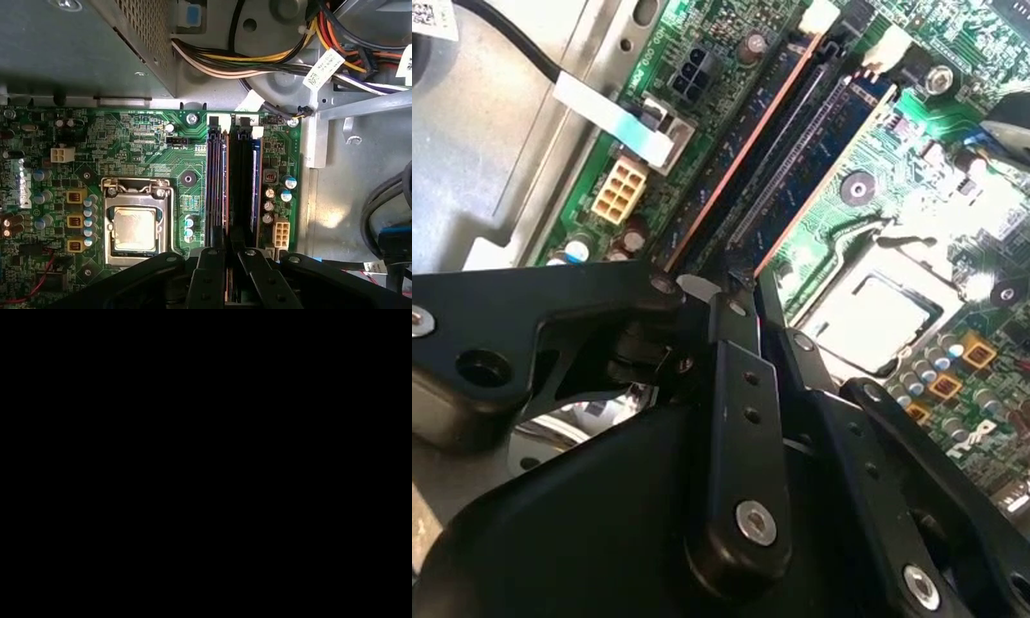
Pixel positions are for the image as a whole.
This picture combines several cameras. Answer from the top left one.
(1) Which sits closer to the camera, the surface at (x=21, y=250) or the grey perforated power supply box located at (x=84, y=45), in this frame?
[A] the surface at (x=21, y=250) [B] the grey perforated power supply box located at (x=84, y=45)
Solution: [B]
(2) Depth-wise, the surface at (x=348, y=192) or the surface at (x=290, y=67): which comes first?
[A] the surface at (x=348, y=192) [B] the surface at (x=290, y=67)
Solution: [B]
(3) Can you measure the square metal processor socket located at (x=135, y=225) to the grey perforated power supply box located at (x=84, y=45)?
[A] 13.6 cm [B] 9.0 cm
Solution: [A]
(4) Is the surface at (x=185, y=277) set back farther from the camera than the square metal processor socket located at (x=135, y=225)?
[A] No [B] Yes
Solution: [A]
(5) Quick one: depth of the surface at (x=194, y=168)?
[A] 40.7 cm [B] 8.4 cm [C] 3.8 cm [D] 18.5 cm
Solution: [D]
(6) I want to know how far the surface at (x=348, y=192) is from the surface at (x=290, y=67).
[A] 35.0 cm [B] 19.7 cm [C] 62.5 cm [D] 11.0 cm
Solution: [D]
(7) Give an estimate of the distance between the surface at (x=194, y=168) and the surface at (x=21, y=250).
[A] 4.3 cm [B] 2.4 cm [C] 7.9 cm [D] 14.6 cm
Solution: [D]
